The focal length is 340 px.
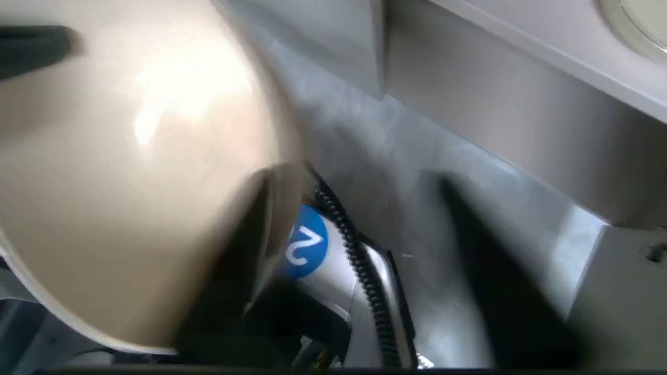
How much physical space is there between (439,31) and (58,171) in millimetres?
512

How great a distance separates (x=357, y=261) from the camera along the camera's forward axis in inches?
16.28

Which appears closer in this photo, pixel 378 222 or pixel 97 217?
pixel 97 217

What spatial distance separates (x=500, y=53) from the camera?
490 millimetres

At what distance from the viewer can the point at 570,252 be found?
1.891ft

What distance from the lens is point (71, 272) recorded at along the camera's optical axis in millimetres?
138

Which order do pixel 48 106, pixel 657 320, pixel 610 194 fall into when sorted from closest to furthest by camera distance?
1. pixel 48 106
2. pixel 657 320
3. pixel 610 194

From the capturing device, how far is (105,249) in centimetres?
15.0

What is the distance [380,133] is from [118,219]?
54.0 cm

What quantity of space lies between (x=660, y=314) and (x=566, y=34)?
29.6cm

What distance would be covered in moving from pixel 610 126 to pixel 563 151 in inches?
2.59

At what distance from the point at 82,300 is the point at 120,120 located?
79 mm

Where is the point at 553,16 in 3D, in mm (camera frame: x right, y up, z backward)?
(150, 115, -226)

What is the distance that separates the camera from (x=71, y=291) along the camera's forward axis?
134 millimetres

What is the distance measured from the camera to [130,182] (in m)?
0.160

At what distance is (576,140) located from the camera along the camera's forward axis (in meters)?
0.469

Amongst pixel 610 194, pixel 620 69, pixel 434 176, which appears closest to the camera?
pixel 620 69

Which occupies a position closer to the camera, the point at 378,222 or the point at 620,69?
the point at 620,69

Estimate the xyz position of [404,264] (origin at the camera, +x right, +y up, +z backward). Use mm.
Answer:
(137, -143, -632)

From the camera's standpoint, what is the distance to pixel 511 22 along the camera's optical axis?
0.764 feet

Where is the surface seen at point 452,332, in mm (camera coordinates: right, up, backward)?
(222, -266, -617)

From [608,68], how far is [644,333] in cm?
28.3
